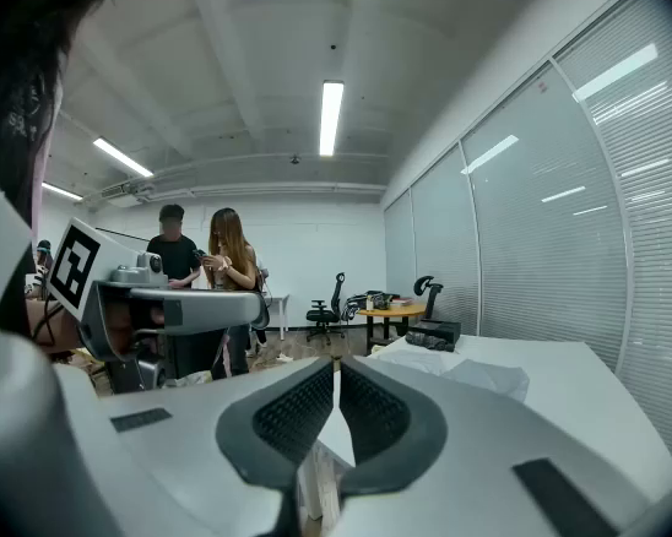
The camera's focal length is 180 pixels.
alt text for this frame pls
Wide-angle gripper view of a white-walled office with people standing in the background.
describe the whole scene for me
A fisheye view looks past a dark two-finger gripper and a white table into a bright office. Two people stand together on the left, near another device carrying a printed marker. Office chairs and a round wooden table sit toward the back, with glass partitions and blinds along the right.
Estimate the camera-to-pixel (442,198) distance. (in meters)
~1.77 meters.
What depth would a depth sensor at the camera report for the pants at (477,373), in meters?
~0.52 meters.
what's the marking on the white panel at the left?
black and white square fiducial-style marker
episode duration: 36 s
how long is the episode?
36 s
